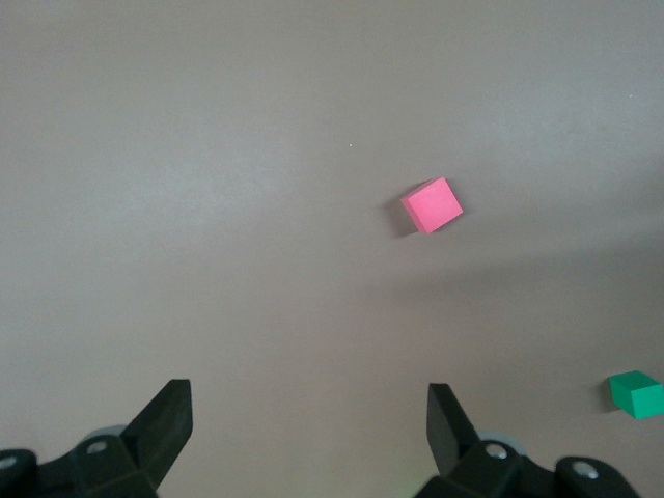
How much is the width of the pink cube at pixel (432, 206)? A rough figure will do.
The pink cube at pixel (432, 206) is roughly 0.07 m across.

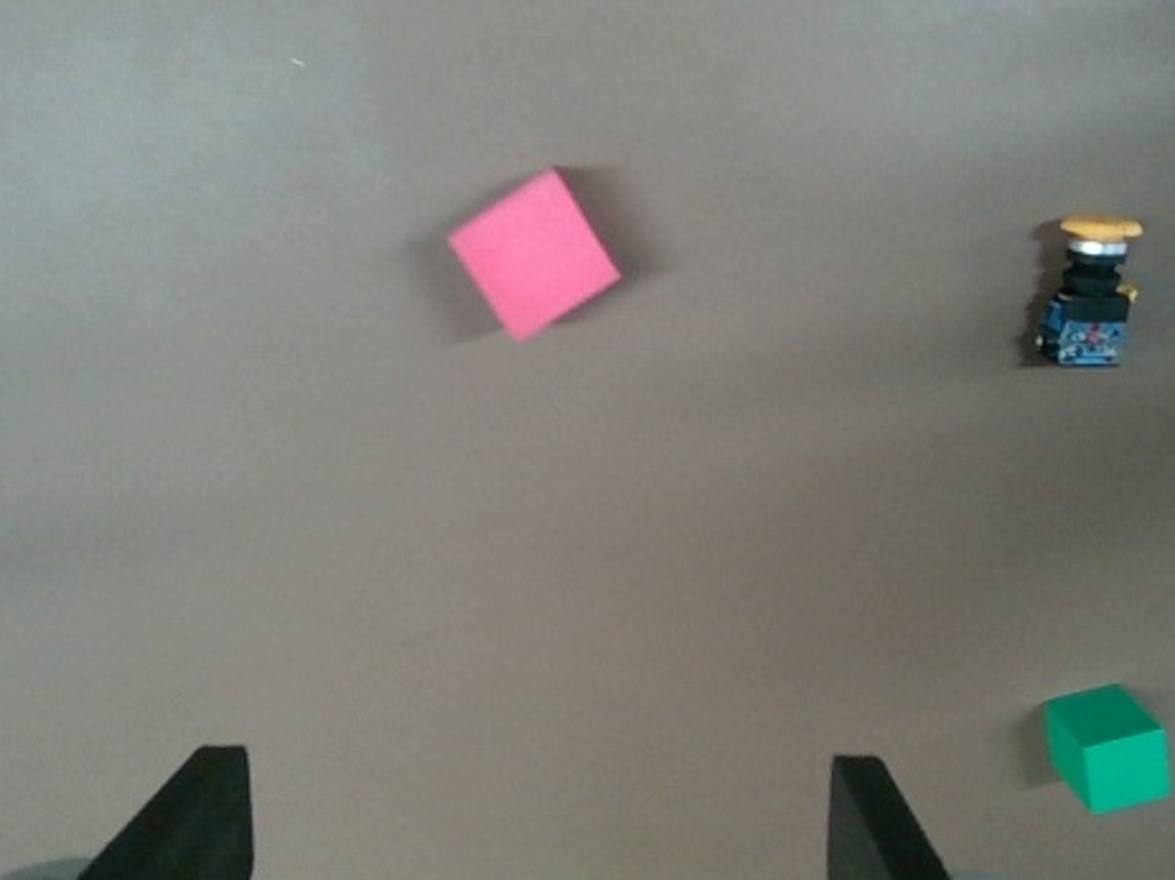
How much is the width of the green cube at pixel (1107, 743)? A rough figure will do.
The green cube at pixel (1107, 743) is roughly 0.06 m across.

